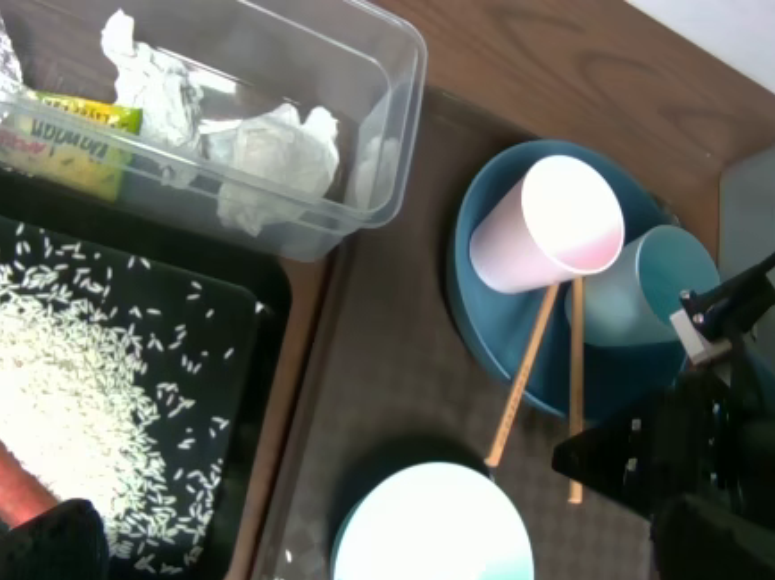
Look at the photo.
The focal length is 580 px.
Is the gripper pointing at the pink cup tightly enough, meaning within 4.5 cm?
no
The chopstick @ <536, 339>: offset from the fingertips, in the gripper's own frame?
right 10.8 cm, down 11.0 cm, forward 27.3 cm
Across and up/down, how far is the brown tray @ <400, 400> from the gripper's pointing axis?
right 1.7 cm, down 14.0 cm
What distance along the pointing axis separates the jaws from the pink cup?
27.0 cm
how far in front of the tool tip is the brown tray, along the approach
24.6 cm
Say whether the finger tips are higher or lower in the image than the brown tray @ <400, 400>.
lower
